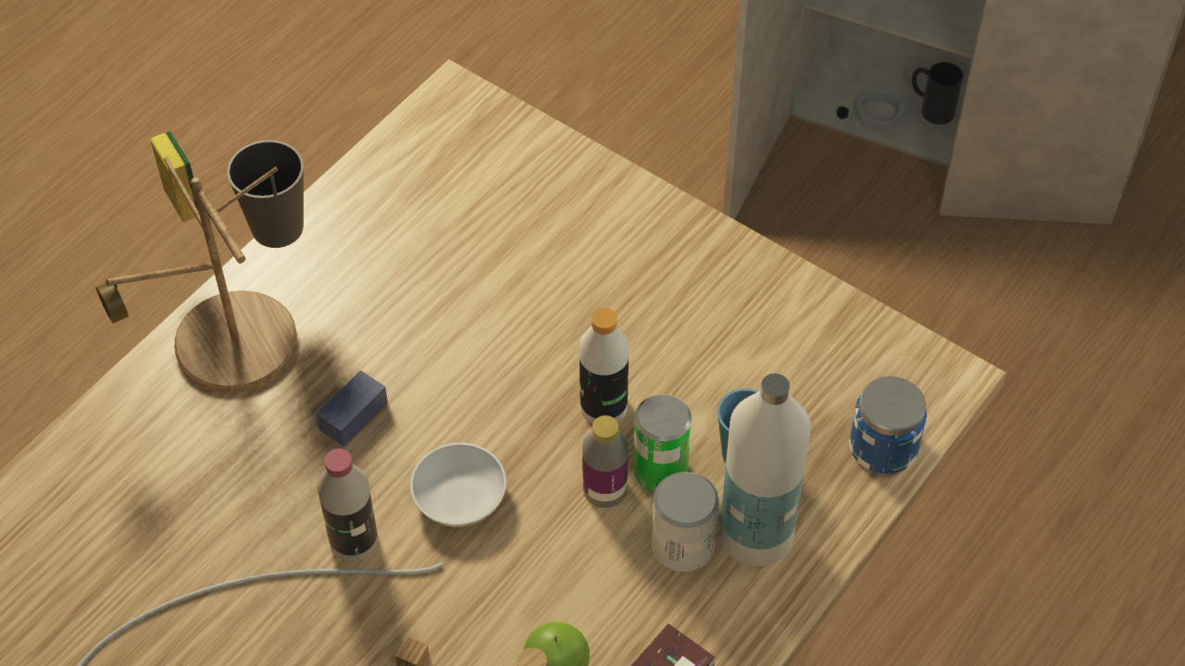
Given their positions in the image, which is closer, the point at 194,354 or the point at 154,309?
the point at 194,354

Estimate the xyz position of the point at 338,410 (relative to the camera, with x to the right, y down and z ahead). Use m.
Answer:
(-0.309, 0.094, 2.404)

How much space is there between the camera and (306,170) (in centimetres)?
391.6

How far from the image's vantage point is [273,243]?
7.967 feet

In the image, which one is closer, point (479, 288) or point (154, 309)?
point (479, 288)

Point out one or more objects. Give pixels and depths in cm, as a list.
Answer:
- bottle [604,368]: 233.2 cm
- sponge [181,168]: 239.8 cm

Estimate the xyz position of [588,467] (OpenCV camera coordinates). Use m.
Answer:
(-0.005, 0.157, 2.307)

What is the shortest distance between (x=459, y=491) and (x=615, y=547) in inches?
7.89

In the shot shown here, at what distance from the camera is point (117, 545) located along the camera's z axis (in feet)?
7.66

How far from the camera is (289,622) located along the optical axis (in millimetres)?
2274

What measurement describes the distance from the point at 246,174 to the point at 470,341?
1.150 ft

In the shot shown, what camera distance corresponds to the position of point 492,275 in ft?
8.44

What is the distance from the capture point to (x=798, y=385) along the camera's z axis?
8.098 feet

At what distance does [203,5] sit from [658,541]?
7.571 ft

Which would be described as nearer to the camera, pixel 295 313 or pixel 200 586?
pixel 200 586

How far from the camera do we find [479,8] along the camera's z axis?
4.18m

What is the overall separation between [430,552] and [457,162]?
607 millimetres

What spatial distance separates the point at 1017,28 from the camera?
3423 mm
